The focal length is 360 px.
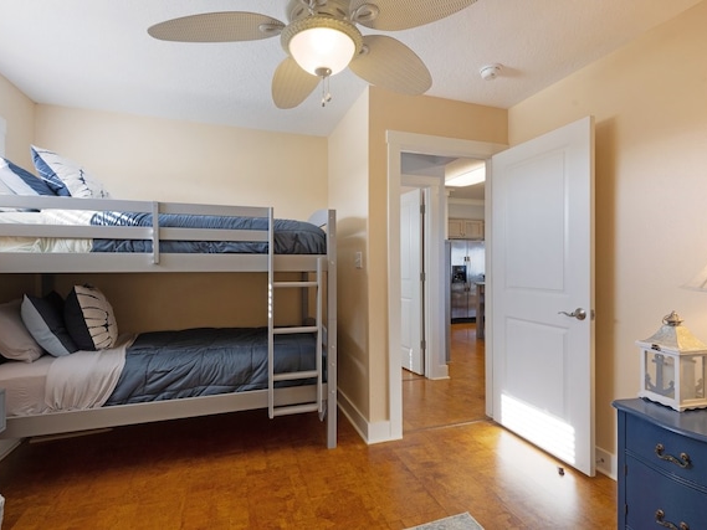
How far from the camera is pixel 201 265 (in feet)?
6.81

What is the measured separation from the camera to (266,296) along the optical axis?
3240mm

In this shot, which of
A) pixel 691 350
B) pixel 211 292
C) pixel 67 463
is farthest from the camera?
pixel 211 292

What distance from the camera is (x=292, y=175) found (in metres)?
3.43

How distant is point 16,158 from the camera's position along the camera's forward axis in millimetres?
2497

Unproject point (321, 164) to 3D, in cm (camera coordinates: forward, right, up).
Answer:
(352, -32, 100)

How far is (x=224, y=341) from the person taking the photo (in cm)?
245

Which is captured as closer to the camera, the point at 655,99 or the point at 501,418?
the point at 655,99

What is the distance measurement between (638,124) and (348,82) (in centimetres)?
169

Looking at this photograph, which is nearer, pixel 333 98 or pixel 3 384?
pixel 3 384

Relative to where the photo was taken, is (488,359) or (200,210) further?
(488,359)

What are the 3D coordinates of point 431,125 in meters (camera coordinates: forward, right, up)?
(2.57, 0.56, 1.00)

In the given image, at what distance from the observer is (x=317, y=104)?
9.04ft

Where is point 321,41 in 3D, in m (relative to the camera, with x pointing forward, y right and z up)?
(1.14, -0.10, 0.72)

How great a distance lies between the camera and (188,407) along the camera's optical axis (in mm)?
2034

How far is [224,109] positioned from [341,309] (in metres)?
1.90

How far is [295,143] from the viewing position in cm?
344

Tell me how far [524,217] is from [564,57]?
3.13 feet

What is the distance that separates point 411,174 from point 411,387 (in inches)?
87.0

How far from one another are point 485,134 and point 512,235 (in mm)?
815

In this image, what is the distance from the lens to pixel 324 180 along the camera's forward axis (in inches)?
139

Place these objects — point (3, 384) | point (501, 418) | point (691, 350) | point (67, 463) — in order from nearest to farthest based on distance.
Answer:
point (691, 350) → point (3, 384) → point (67, 463) → point (501, 418)

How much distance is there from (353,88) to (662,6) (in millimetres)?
1644
